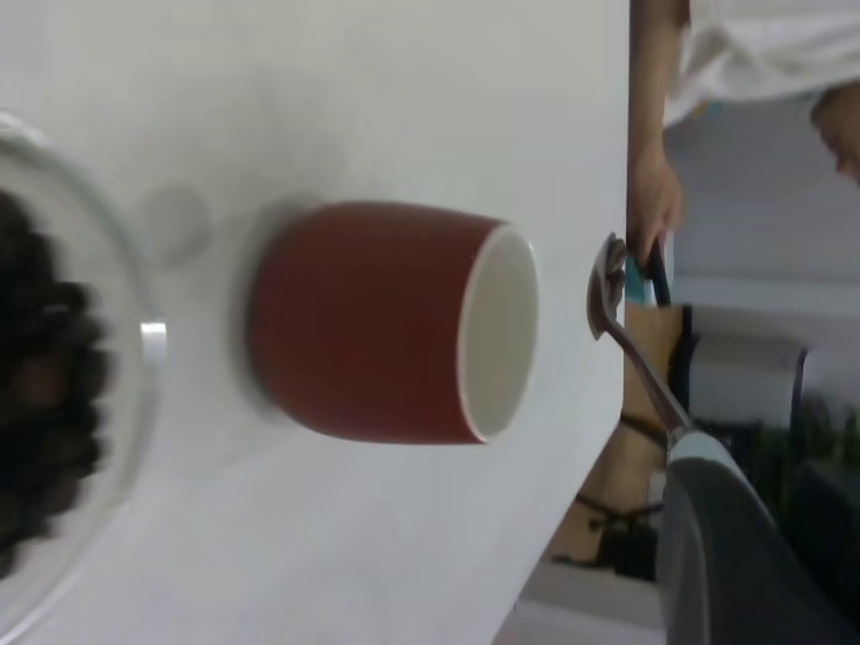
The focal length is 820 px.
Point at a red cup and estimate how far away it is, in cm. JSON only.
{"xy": [378, 324], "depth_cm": 27.2}
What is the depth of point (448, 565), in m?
0.49
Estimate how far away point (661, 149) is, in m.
1.09
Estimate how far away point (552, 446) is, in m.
0.67
